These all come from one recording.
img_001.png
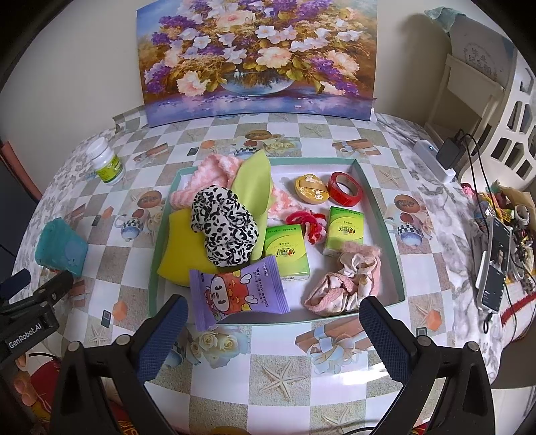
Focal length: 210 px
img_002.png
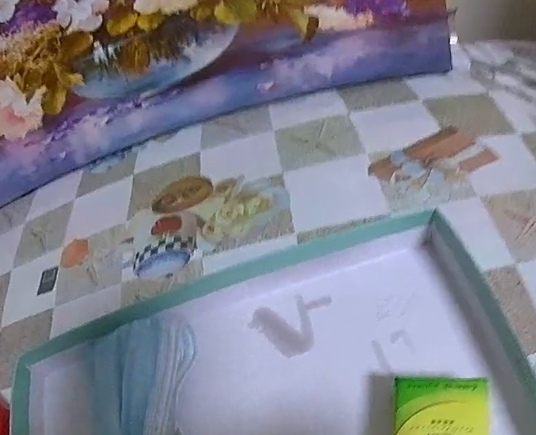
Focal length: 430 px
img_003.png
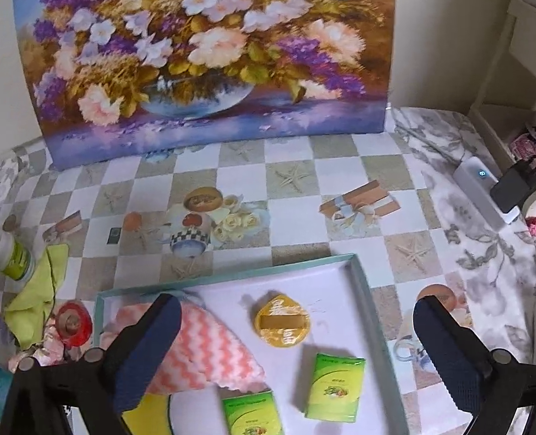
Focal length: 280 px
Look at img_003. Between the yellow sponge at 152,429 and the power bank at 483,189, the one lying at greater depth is the power bank.
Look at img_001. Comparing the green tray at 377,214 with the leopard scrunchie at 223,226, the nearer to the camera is the leopard scrunchie.
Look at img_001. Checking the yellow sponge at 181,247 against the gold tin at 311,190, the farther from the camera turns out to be the gold tin.
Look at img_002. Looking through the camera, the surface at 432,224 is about 25.1 cm away.
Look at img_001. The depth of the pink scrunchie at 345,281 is 20.6 cm.
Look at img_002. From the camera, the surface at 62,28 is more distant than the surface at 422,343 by 14.5 cm.
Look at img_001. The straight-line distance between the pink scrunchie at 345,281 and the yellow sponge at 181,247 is 18.5 cm.
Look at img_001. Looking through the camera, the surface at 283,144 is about 36.2 cm away.
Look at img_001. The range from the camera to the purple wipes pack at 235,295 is 18.0 cm.
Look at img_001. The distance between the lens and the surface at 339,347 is 19.6 cm.
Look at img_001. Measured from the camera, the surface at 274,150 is 35.5 cm away.
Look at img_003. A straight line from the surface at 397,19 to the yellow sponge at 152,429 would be 61.6 cm long.
